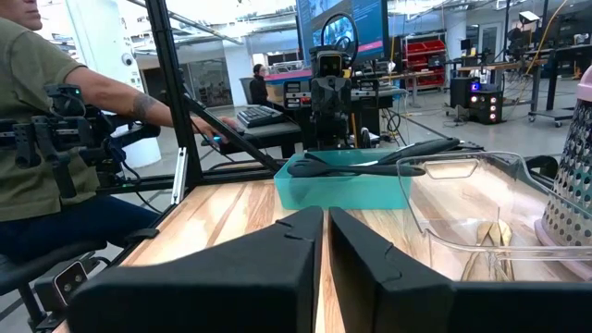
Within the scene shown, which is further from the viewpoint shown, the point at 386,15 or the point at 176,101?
the point at 386,15

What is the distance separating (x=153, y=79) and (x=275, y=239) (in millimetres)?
5607

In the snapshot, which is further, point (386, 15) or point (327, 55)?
point (386, 15)

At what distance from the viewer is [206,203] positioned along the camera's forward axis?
2.219 feet

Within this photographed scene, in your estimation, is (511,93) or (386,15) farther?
(511,93)

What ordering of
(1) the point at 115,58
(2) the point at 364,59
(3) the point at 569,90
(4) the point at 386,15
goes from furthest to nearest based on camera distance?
(3) the point at 569,90 > (1) the point at 115,58 > (2) the point at 364,59 > (4) the point at 386,15

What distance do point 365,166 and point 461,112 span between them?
5295 millimetres

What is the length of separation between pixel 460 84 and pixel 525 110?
120.6 cm

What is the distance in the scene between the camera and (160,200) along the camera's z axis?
0.904 m

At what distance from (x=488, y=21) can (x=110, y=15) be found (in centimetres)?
568.4

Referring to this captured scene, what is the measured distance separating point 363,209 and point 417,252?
153mm

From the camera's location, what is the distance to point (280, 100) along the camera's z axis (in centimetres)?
125.0

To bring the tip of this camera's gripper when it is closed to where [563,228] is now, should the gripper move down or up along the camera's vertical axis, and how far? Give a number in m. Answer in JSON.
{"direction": "down", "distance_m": 0.053}

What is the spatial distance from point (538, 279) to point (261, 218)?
416 mm

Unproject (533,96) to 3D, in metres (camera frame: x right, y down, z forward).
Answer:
(3.712, -1.120, 4.667)

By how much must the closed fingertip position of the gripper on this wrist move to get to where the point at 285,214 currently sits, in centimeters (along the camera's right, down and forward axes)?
(-3.3, 7.0, 46.8)

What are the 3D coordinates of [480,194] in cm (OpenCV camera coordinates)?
(34.2, 5.0, 55.6)

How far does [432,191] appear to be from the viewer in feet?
1.969

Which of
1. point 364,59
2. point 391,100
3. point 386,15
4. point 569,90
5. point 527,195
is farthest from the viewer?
point 569,90

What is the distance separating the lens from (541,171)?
587mm

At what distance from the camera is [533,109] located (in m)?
4.668

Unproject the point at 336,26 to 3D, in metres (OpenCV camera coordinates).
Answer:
(0.154, -0.554, 1.170)

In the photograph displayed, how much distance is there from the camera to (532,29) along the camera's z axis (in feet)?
14.012

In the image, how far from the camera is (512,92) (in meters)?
5.105

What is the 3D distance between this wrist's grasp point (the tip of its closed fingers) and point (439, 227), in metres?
0.426

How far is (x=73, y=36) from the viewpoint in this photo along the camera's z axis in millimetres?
3511

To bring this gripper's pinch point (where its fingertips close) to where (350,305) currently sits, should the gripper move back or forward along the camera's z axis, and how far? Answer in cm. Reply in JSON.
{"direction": "back", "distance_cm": 2.9}
